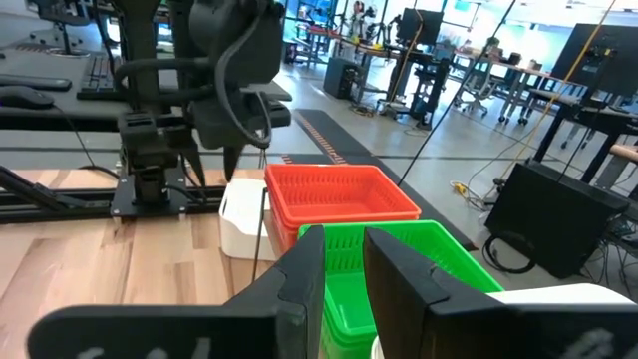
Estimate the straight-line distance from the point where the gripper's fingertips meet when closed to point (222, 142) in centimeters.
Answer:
23.0

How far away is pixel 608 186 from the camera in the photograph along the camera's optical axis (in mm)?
2089

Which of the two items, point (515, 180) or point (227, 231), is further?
point (515, 180)

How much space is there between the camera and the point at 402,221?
1.077ft

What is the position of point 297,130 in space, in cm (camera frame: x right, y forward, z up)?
(-21.1, 336.7, 53.9)

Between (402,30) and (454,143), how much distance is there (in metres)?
1.604

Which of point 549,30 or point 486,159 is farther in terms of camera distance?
point 549,30

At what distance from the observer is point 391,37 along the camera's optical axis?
173.59 inches

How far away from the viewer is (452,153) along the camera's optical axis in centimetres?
366.5

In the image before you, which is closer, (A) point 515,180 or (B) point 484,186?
(A) point 515,180

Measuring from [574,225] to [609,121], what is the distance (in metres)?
0.885

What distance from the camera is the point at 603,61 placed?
2.132 meters

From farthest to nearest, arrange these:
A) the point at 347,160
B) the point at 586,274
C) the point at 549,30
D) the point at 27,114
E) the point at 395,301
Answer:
the point at 549,30 > the point at 347,160 > the point at 586,274 > the point at 27,114 > the point at 395,301

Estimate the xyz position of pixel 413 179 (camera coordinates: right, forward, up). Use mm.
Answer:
(852, 2904, 29)

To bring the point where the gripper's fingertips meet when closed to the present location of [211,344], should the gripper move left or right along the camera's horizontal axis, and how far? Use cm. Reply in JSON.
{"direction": "left", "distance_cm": 2.2}

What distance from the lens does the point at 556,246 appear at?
6.566 ft

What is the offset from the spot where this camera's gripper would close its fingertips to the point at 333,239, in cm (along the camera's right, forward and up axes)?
(0.4, 20.3, -3.7)

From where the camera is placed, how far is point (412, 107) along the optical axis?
181.57 inches

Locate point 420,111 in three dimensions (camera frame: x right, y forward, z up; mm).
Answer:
(1449, 4595, 1006)

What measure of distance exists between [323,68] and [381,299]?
5877 mm

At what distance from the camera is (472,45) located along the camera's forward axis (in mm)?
4506

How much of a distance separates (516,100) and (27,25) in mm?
6686

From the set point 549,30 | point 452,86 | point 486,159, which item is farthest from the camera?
point 452,86

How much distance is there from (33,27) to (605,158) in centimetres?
631.2

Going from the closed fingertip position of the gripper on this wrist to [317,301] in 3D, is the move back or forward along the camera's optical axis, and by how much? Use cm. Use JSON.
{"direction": "back", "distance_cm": 2.8}

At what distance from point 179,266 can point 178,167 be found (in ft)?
0.795

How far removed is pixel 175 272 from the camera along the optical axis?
1.613 ft
